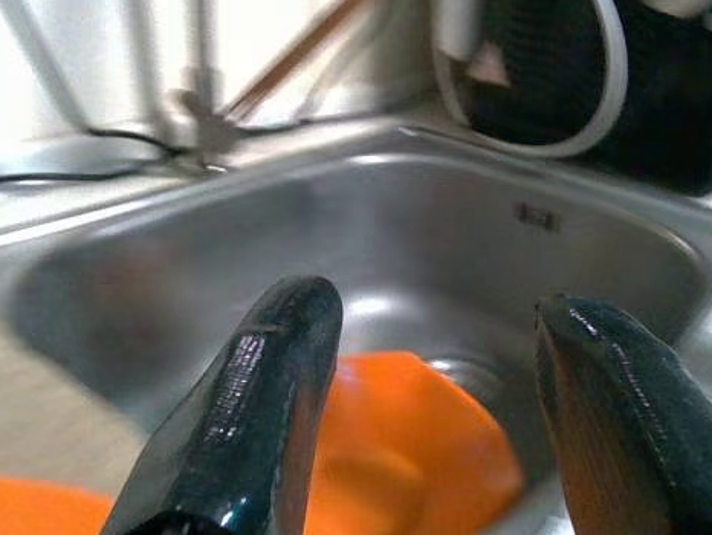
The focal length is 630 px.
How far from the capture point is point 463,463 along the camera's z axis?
0.473 meters

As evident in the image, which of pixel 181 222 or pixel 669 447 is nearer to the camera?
pixel 669 447

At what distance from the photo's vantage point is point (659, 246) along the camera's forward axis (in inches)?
20.20

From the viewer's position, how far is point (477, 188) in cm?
62.5

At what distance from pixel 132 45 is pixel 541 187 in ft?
1.280

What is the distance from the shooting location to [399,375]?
522mm

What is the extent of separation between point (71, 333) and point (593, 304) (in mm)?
410

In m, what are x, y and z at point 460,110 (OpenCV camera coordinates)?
(0.119, -0.178, 0.700)

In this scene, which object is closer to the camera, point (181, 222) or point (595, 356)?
point (595, 356)

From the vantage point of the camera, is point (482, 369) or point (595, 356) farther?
point (482, 369)

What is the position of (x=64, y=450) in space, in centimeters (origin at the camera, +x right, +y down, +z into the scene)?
(-12.0, 7.5, 25.8)

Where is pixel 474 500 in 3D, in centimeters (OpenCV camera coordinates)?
(8.5, 16.8, 44.2)

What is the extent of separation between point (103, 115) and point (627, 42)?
0.454 metres

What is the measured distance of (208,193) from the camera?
52.1cm

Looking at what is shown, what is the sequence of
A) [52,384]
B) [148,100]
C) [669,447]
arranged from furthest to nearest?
[148,100] → [52,384] → [669,447]

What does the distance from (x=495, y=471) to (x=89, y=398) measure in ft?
0.959

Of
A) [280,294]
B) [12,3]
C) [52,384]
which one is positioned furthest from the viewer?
[12,3]

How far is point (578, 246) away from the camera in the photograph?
577 mm

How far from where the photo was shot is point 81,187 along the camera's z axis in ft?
1.667

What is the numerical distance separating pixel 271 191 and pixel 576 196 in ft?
0.929

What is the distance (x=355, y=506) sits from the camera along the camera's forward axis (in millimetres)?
469

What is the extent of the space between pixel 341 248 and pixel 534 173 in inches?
8.28

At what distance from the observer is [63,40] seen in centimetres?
48.6
